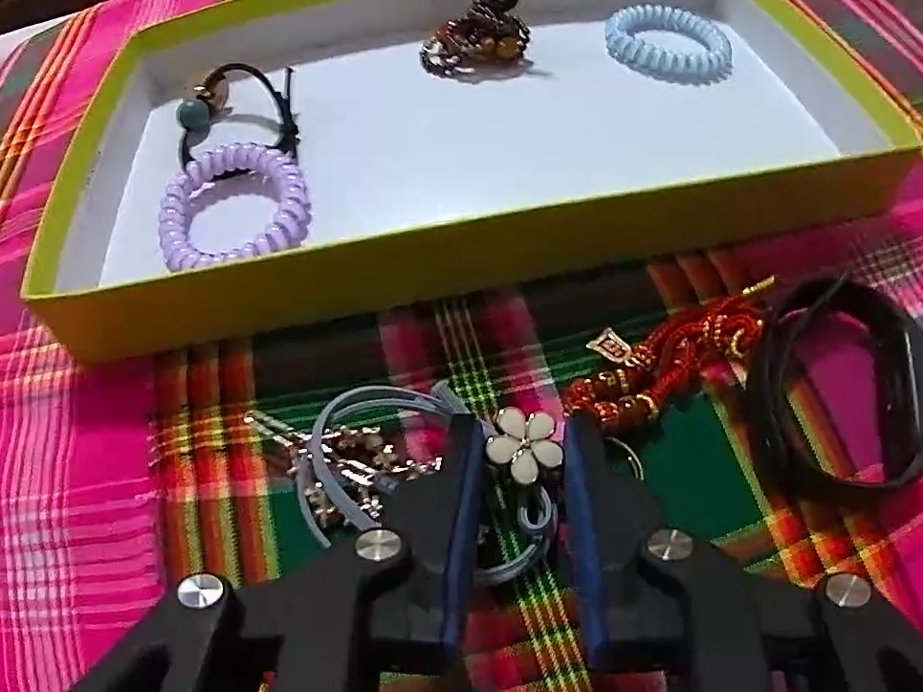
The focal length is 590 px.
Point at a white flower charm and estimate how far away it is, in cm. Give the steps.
Location: (520, 448)
Endpoints: (515, 483), (537, 411)
Span in the image = sqrt((537 - 515)**2 + (483 - 411)**2) = 75 px
Actual span ~ 1.6 cm
Depth = focal length * actual span / span in the image = 590 * 1.6 / 75 = 12.6 cm
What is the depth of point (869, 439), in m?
0.135
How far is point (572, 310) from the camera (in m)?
0.158
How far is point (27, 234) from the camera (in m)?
0.173
